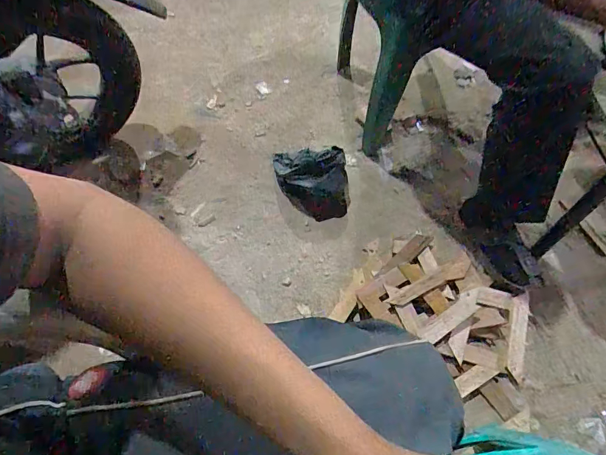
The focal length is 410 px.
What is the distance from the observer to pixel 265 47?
4.514ft

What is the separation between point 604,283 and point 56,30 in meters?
1.298

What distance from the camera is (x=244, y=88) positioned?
4.233ft

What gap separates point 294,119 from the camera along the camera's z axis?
1.231 meters

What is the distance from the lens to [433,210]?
103.5 centimetres

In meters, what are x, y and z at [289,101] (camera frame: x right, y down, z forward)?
(-0.042, -0.378, 1.246)

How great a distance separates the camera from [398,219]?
1037mm

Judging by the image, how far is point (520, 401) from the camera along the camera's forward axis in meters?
0.845

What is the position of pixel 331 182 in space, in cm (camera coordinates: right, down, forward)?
(7.1, -11.2, 103.5)

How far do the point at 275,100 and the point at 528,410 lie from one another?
3.346ft

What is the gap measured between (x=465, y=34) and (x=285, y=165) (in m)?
0.503

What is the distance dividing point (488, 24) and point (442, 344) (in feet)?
2.147

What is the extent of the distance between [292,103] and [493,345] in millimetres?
843

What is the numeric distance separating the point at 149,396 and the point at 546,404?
81.8 centimetres

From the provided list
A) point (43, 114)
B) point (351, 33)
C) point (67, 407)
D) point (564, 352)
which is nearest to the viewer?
point (67, 407)

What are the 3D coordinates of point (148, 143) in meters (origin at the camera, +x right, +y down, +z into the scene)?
(-0.449, -0.243, 1.205)

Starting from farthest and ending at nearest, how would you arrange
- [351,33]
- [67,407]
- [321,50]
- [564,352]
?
[321,50], [351,33], [564,352], [67,407]

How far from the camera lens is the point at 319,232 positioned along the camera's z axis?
1038 millimetres

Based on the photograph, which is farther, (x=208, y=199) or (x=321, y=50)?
(x=321, y=50)

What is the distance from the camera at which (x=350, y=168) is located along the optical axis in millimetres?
1126

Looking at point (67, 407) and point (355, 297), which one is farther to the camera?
point (355, 297)

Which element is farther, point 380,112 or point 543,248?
point 380,112

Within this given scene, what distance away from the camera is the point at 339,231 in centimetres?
103.6
